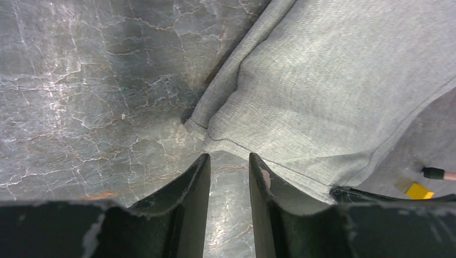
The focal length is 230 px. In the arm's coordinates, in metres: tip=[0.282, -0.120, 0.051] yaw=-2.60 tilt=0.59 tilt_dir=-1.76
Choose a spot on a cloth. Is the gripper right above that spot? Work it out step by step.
Cloth: pixel (339, 65)
Going straight down, the gripper lands at: (209, 134)
Error right in the picture ≈ 0.124 m
Error up in the picture ≈ 0.042 m
Picture right, in the arm's axes = (cos(yaw), sin(yaw)) = (cos(-2.60), sin(-2.60)) = (-0.857, -0.516)
Picture up, in the arm's axes = (-sin(yaw), cos(yaw)) = (0.516, -0.857)
Move = error right × picture right + error up × picture up = 0.124 × (-0.857, -0.516) + 0.042 × (0.516, -0.857) = (-0.085, -0.100) m
Goal = tip + move = (0.282, -0.120) + (-0.085, -0.100) = (0.197, -0.220) m
Distance to move = √((-0.085)² + (-0.100)²) = 0.131 m
Lined up (within 0.02 m)? 0.131 ≥ 0.02, so no
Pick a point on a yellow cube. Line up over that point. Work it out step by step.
Yellow cube: pixel (418, 193)
Going straight down, the gripper lands at: (209, 134)
Error right in the picture ≈ 0.374 m
Error up in the picture ≈ -0.195 m
Picture right, in the arm's axes = (cos(yaw), sin(yaw)) = (cos(-2.60), sin(-2.60)) = (-0.857, -0.516)
Picture up, in the arm's axes = (-sin(yaw), cos(yaw)) = (0.516, -0.857)
Move = error right × picture right + error up × picture up = 0.374 × (-0.857, -0.516) + (-0.195) × (0.516, -0.857) = (-0.421, -0.026) m
Goal = tip + move = (0.282, -0.120) + (-0.421, -0.026) = (-0.139, -0.146) m
Distance to move = √((-0.421)² + (-0.026)²) = 0.422 m
Lined up before moving (within 0.02 m)? 0.422 ≥ 0.02, so no
